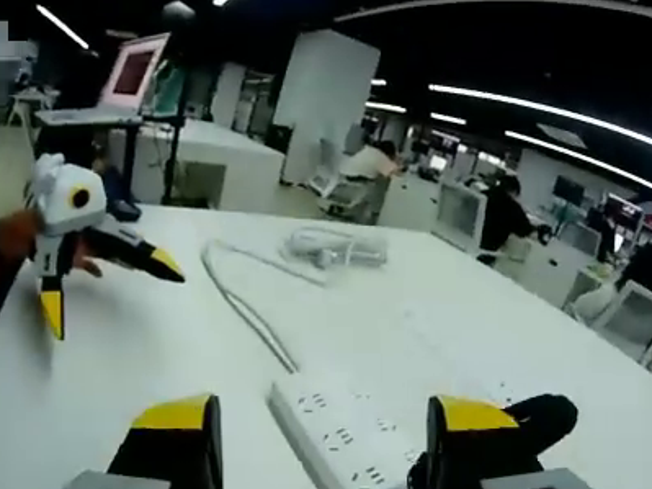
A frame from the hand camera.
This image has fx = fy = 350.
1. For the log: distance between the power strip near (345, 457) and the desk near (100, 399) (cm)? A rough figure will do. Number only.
22
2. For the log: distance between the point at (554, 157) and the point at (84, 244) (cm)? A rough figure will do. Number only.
564
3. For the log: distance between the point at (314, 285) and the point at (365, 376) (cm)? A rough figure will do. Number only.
23
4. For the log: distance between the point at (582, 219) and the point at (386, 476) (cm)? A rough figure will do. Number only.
519
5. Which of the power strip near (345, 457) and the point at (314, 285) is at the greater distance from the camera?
point at (314, 285)
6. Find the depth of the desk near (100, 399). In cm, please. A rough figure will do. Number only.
24
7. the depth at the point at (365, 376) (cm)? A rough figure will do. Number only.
39
